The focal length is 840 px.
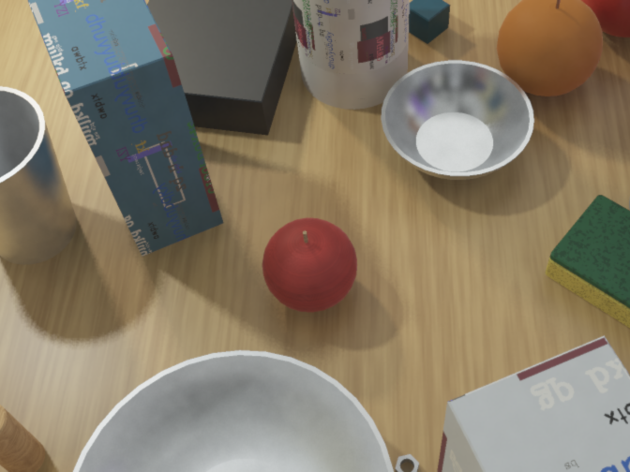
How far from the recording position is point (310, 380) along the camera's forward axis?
0.504 meters

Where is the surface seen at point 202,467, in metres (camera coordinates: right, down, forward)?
(-0.069, 0.141, 0.512)

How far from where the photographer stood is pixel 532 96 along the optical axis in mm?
659

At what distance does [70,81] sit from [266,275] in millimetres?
170

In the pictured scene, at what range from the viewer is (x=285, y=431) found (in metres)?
0.515

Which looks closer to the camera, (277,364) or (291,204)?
(277,364)

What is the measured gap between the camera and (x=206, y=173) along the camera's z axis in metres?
0.563

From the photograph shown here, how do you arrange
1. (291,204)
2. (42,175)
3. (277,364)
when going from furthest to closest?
(291,204) > (42,175) > (277,364)

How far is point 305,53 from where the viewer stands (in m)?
0.643

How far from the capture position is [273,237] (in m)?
0.547

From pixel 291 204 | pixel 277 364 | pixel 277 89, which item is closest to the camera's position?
pixel 277 364

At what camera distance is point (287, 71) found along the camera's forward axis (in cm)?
69.1

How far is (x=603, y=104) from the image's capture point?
2.131 ft

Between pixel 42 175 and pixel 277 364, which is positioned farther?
pixel 42 175

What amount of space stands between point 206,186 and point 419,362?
0.611 feet

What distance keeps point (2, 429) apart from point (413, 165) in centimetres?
31.3

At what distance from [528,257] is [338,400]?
0.179m

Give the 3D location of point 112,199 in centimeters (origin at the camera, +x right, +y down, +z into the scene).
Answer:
(-15.1, -2.8, 63.5)

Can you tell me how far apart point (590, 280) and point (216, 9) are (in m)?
0.366

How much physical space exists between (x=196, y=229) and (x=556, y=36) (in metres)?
0.296

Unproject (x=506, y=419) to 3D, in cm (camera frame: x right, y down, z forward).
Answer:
(7.2, 6.9, 31.2)

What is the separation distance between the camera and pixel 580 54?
1.983 feet

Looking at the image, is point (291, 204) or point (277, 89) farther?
point (277, 89)
